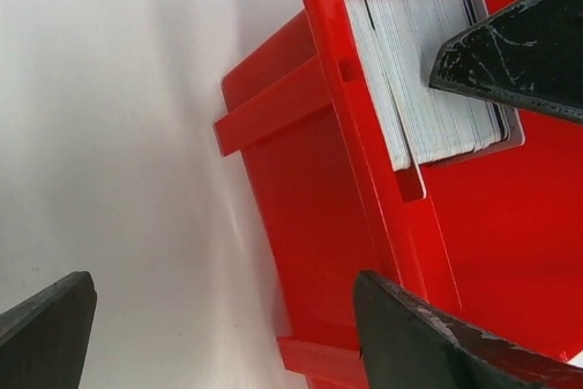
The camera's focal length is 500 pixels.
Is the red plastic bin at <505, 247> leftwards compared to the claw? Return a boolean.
false
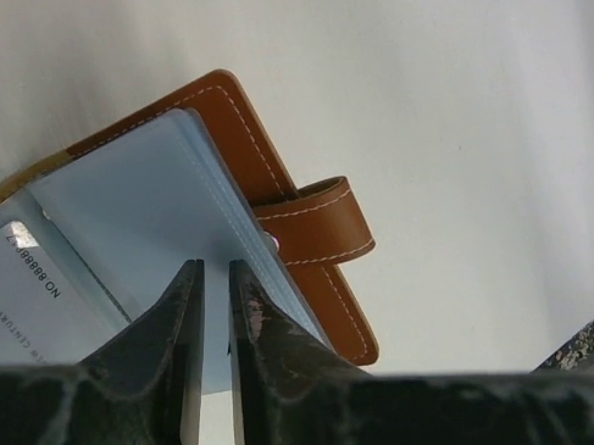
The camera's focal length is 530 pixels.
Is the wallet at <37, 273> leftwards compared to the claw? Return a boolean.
true
